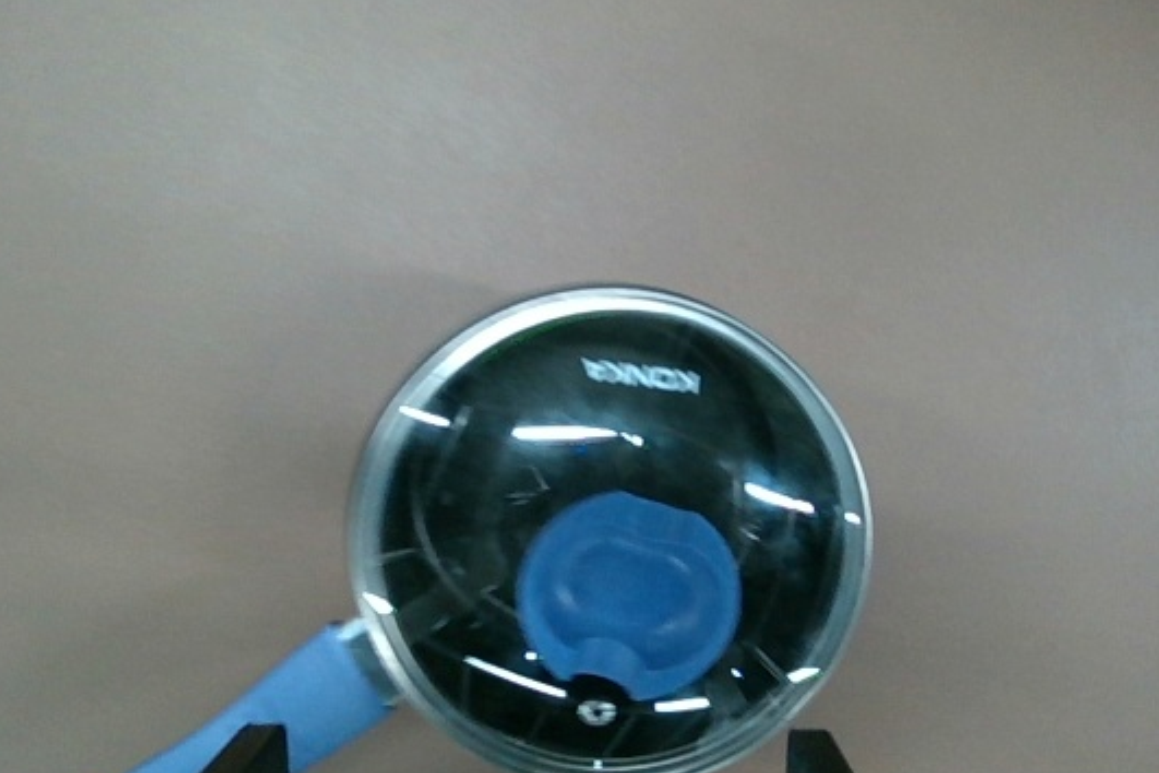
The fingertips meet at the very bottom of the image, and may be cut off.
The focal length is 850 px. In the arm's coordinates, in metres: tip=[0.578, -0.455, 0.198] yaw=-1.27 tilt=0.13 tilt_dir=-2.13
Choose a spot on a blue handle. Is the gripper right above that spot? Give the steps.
Blue handle: pixel (173, 752)
Going straight down, the gripper lands at: (534, 602)
Error right in the image ≈ -0.121 m
Error up in the image ≈ -0.064 m
Image right, in the arm's axes = (cos(yaw), sin(yaw)) = (cos(-1.27), sin(-1.27)) = (0.296, -0.955)
Image up, in the arm's axes = (-sin(yaw), cos(yaw)) = (0.955, 0.296)
Move = error right × image right + error up × image up = -0.121 × (0.296, -0.955) + (-0.064) × (0.955, 0.296) = (-0.097, 0.097) m
New position = tip + move = (0.578, -0.455) + (-0.097, 0.097) = (0.481, -0.358) m
Distance to move = √((-0.097)² + 0.097²) = 0.137 m
Lined up (within 0.02 m)? 0.137 ≥ 0.02, so no
